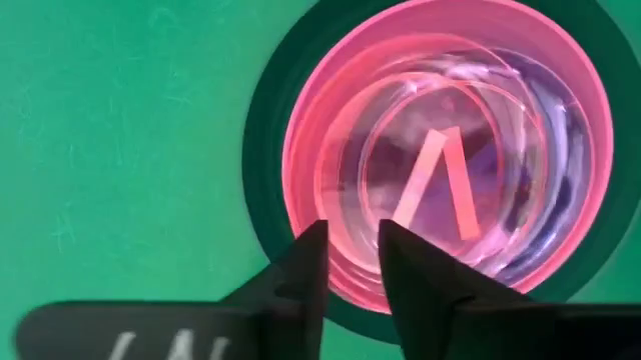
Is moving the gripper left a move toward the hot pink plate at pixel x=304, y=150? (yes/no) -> Yes.
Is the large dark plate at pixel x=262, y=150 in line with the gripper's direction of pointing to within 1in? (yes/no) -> No.
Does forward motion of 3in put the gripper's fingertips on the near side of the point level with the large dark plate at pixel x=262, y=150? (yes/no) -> Yes.
